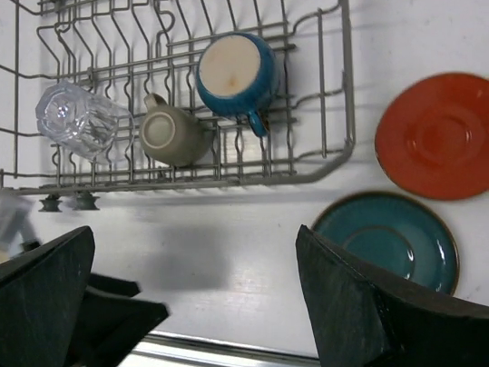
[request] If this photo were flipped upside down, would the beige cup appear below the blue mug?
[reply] No.
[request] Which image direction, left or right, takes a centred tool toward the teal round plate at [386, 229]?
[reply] Right.
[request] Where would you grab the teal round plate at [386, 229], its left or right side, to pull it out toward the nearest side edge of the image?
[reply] Right.
